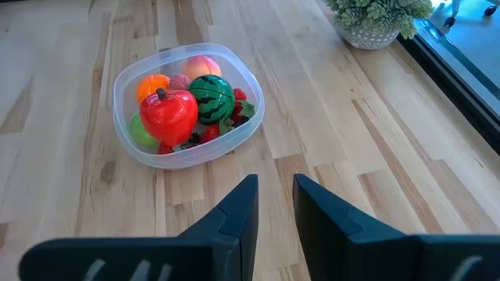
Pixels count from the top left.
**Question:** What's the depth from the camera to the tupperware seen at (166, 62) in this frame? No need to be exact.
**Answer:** 35cm

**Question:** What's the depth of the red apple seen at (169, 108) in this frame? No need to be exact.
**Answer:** 25cm

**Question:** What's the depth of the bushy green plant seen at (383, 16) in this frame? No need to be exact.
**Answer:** 35cm

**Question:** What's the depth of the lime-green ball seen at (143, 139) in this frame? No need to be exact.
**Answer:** 29cm

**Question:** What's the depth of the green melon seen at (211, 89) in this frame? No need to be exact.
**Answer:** 28cm

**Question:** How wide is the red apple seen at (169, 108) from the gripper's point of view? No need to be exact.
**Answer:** 6cm

